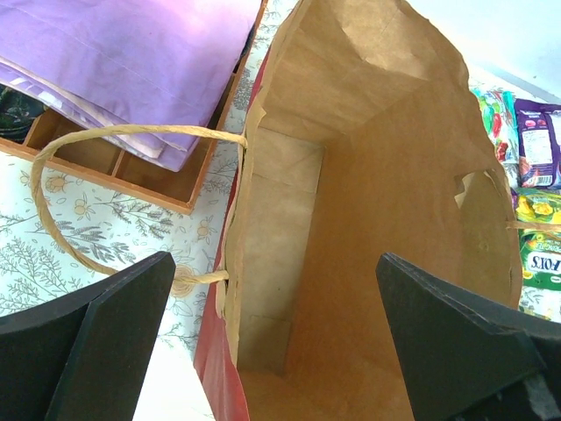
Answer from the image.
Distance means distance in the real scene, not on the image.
pixel x=17, y=320 to pixel x=400, y=152 straight line:
31.3 cm
pixel x=314, y=100 camera distance:
36.1 cm
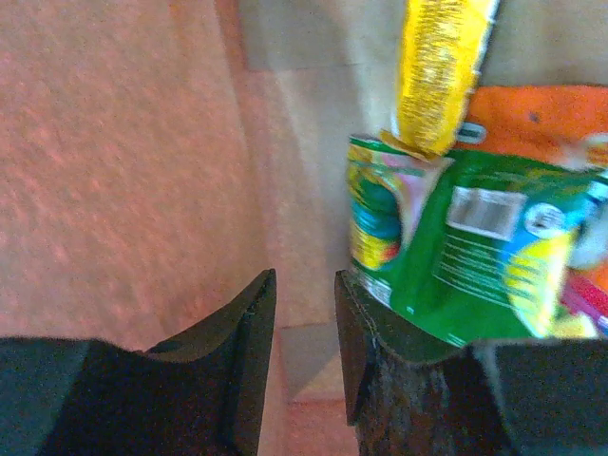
pixel x=454, y=233 to pixel x=535, y=395 straight line:
16.2 cm
pixel x=449, y=53 camera distance:
18.0 cm
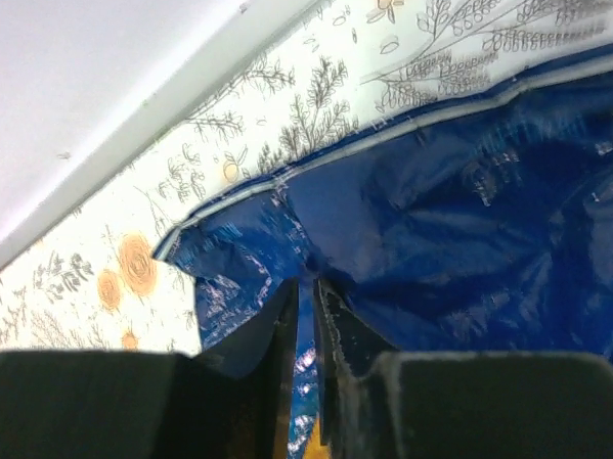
pixel x=325, y=105 to pixel x=496, y=345 straight line:
10.2 cm
pixel x=154, y=275 camera distance:
23.0 cm
